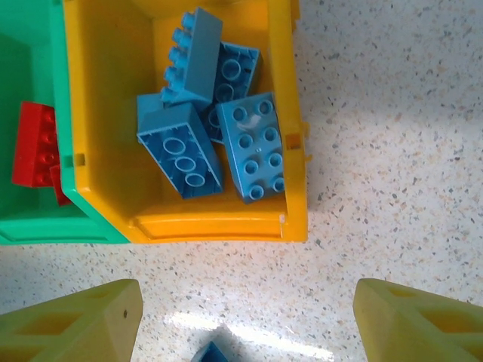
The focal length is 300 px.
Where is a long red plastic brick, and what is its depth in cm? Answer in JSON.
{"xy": [35, 150], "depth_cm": 22.1}
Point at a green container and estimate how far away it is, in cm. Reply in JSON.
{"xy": [32, 218], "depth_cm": 21.3}
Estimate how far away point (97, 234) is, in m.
0.207
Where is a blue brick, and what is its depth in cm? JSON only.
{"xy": [249, 121], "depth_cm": 17.3}
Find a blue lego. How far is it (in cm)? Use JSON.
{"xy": [192, 75], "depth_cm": 17.1}
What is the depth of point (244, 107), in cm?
16.9
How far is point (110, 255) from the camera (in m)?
0.250
